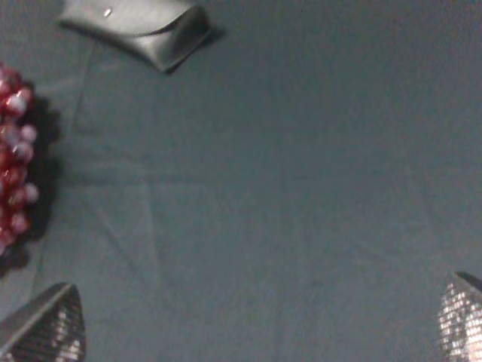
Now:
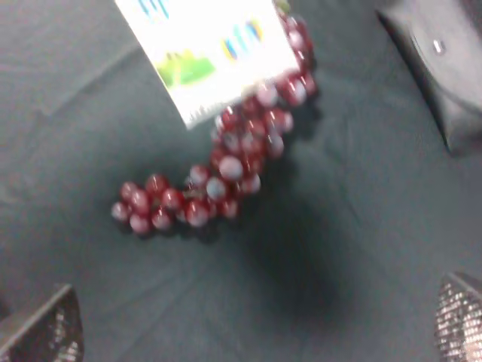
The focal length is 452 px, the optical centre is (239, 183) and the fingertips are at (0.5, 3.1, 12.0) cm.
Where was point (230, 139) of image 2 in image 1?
out of view
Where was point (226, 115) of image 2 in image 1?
out of view
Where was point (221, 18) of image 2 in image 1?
out of view
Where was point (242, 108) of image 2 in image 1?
out of view
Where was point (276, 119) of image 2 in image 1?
[6, 132]
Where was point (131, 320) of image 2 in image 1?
out of view
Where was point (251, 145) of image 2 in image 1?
out of view
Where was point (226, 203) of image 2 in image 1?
[9, 221]
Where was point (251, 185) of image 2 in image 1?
[25, 195]
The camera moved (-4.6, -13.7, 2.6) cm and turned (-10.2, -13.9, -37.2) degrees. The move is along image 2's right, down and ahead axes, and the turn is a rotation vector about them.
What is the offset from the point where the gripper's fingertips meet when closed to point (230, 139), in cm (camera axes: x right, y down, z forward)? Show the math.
Match in image 1: out of view, so can't triangulate
Depth ≈ 35.5 cm
Right of the camera = (x − centre x) × depth ÷ focal length = (230 − 239) × 35.5 ÷ 452 = -0.7 cm
Down from the camera = (y − centre y) × depth ÷ focal length = (139 − 183) × 35.5 ÷ 452 = -3.5 cm
Offset = (right, down, depth) − fingertips = (-0.7, -3.5, 35.5) − (0.5, 3.1, 12.0) = (-1.2, -6.6, 23.5) cm
If I closed now, would that point be between the fingertips? no
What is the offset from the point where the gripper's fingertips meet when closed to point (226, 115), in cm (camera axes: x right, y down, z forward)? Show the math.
Match in image 1: out of view, so can't triangulate
Depth ≈ 36.6 cm
Right of the camera = (x − centre x) × depth ÷ focal length = (226 − 239) × 36.6 ÷ 452 = -1.1 cm
Down from the camera = (y − centre y) × depth ÷ focal length = (115 − 183) × 36.6 ÷ 452 = -5.5 cm
Offset = (right, down, depth) − fingertips = (-1.1, -5.5, 36.6) − (0.5, 3.1, 12.0) = (-1.6, -8.6, 24.6) cm
If I closed now, would that point be between the fingertips? no
